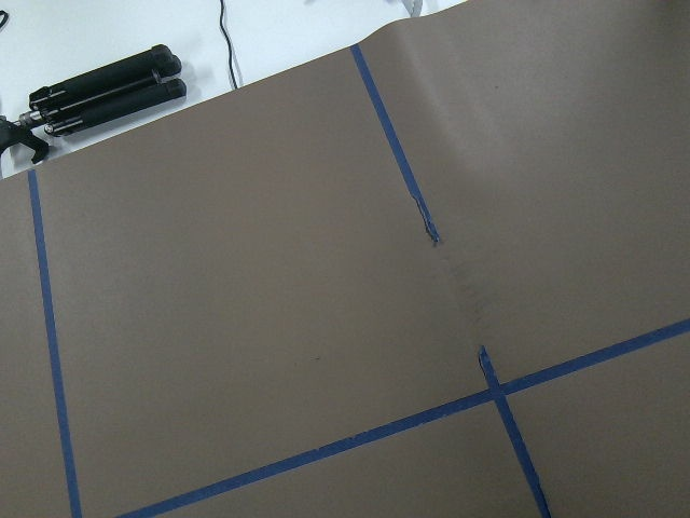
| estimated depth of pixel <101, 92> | 69 centimeters. |
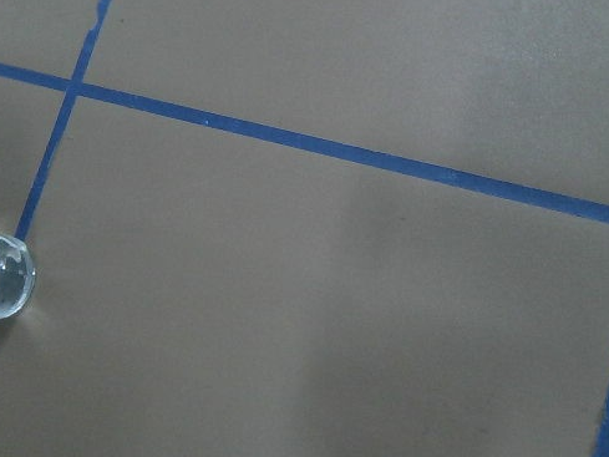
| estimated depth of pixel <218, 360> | 37 centimeters. |
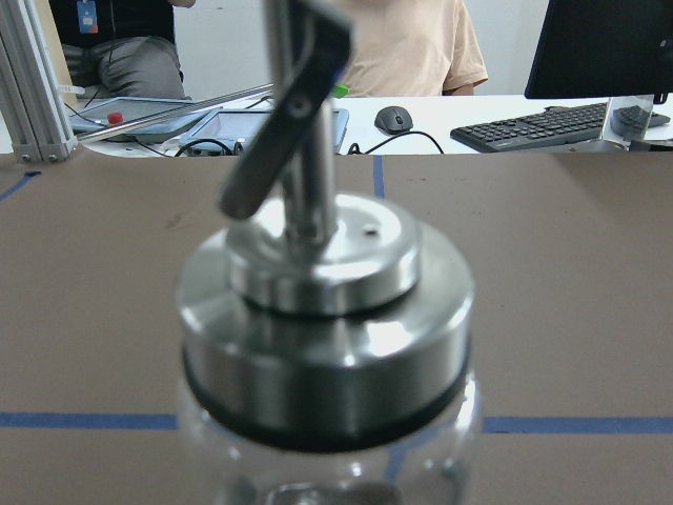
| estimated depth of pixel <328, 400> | 12 centimeters. |
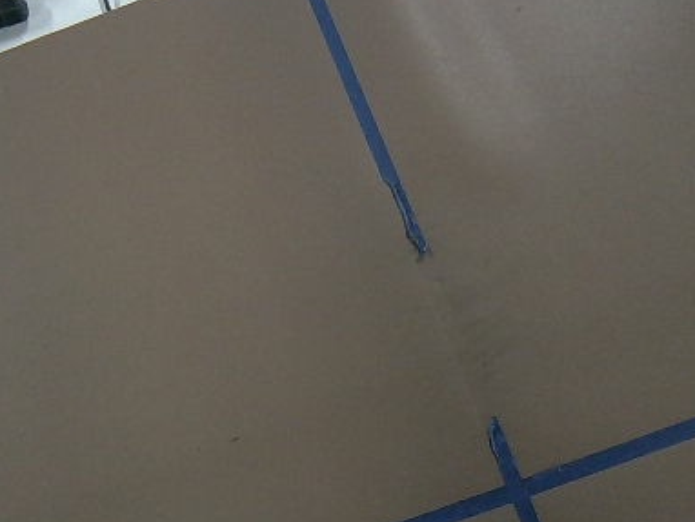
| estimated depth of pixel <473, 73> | 56 centimeters. |
